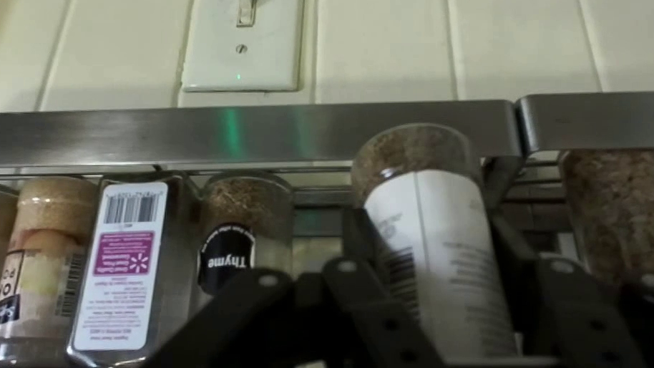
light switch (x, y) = 245,7
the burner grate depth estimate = Not in the image
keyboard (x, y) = Not in the image
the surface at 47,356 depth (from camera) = 211 mm
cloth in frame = False
